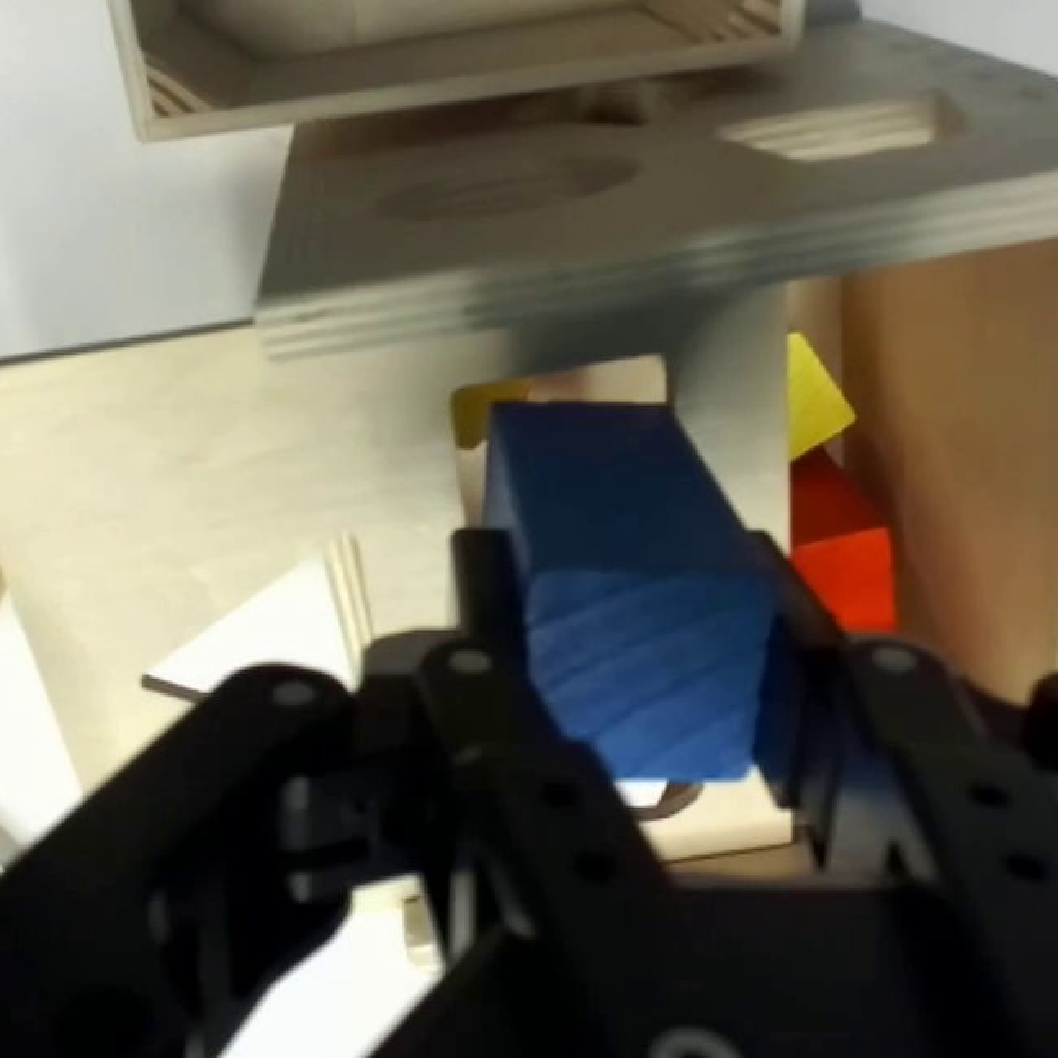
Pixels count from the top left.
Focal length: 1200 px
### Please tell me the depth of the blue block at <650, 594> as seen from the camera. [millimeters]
I'd estimate 141 millimeters.

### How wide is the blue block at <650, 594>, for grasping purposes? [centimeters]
Somewhere near 3.0 centimeters.

